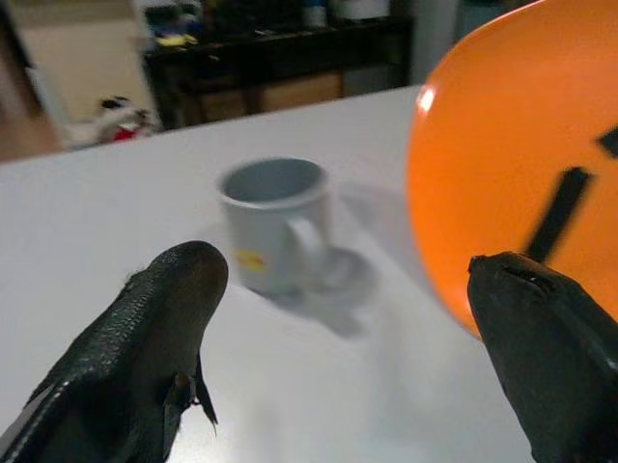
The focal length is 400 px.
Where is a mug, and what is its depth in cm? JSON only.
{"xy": [277, 262], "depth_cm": 27.8}
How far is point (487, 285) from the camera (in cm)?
9.1
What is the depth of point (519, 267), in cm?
8.2
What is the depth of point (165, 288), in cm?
7.3
